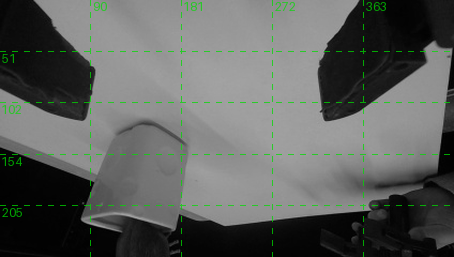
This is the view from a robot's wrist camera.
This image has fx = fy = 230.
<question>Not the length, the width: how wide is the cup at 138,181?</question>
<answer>Approximately 9.8 cm.</answer>
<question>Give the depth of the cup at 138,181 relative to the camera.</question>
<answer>Approximately 23.2 cm.</answer>
